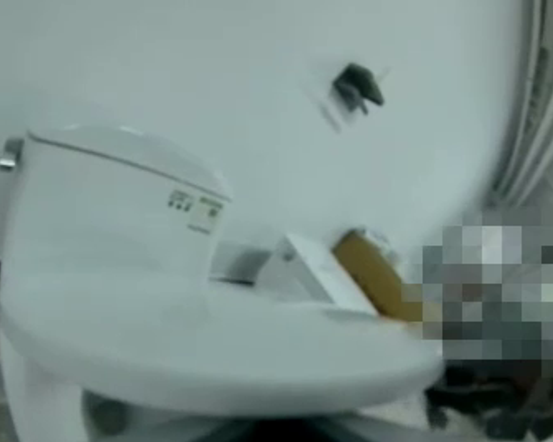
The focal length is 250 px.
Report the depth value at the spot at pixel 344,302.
It's roughly 845 mm from the lens.

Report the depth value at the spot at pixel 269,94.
It's roughly 735 mm from the lens.

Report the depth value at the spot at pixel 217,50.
It's roughly 578 mm from the lens.

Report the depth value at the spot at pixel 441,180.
It's roughly 1889 mm from the lens.

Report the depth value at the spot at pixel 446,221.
It's roughly 2916 mm from the lens.

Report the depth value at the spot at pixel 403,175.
It's roughly 1496 mm from the lens.

